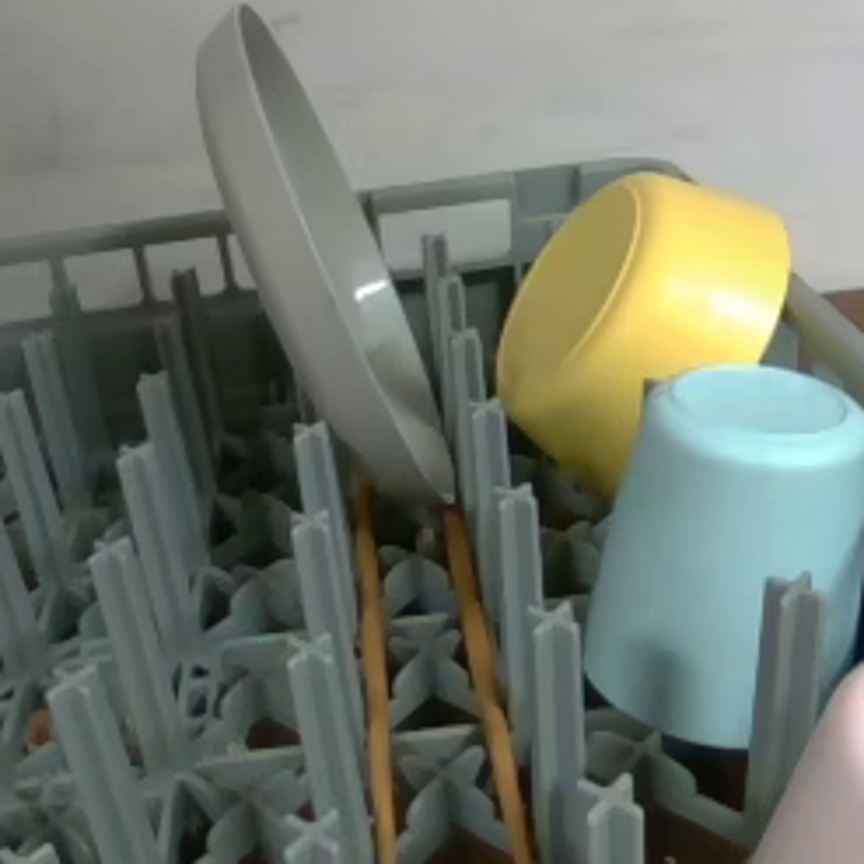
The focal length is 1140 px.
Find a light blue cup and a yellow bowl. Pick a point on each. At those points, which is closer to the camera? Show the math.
Light blue cup: pixel (739, 508), depth ≈ 27.4 cm
Yellow bowl: pixel (655, 285), depth ≈ 36.1 cm
Comparison: 27.4 < 36.1
Closer to the camera: light blue cup
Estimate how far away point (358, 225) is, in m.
0.484
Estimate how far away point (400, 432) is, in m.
0.343
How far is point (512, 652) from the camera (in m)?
0.340
